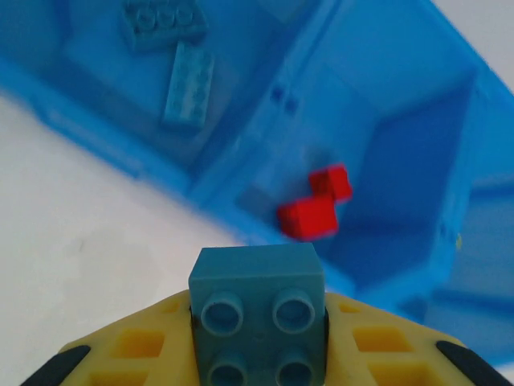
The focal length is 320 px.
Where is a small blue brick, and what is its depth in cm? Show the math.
Pixel: (258, 297)
Edges: (193, 318), (324, 314)
Size in pixels = √((324 - 193)² + (318 - 314)²) = 131 px
True size ≈ 3.1 cm
Depth = focal length × true size / size in pixels = 320 × 3.1 / 131 = 7.6 cm
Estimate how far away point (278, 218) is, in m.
0.283
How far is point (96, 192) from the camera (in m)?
0.228
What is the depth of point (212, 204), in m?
0.201
